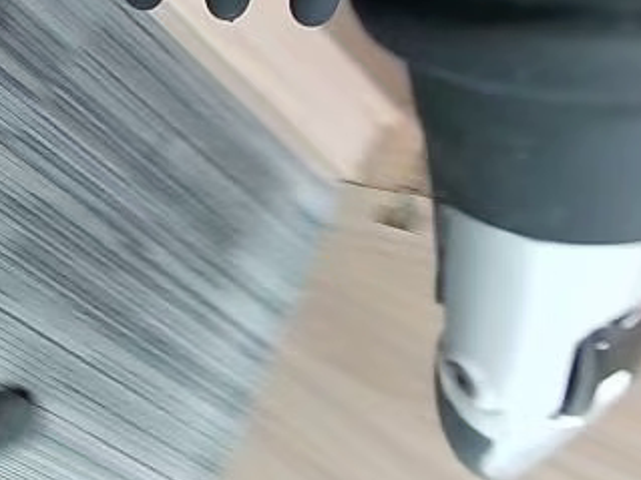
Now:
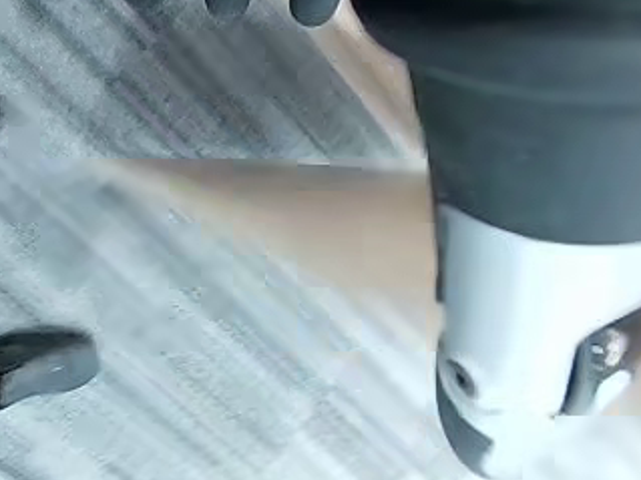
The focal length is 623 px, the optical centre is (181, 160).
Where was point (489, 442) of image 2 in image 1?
on the gripper
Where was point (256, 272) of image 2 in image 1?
[189, 306]
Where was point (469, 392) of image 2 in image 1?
on the gripper
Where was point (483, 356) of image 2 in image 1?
on the gripper
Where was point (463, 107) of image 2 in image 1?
on the gripper
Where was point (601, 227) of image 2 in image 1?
on the gripper
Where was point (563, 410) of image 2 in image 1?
on the gripper
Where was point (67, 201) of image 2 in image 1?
out of view
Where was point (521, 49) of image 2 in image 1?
on the gripper
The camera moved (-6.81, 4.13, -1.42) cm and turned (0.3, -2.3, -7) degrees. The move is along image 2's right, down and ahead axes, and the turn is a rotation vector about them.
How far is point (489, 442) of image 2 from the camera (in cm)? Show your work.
In image 1: it moves with the camera, so can't triangulate
Estimated depth ~ 8.0 cm
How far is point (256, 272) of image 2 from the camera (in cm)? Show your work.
In image 1: (189, 306)
Lens distortion: small
Corrected for the turn = (189, 306) rotated by (-0.3, 2.3, 7) degrees = (196, 311)
Shift in x = 196 - 256 = -60 px
Pixels from centre = 196 - 181 = 15 px
Depth = (focal length * move right - pixels from centre * move ahead) / shift = (623 * (-6.81) - 15 * (-1.42)) / (-60) = (-4242.63 - (-21.3)) / (-60) = -4221.33 / (-60) = 70.4 cm
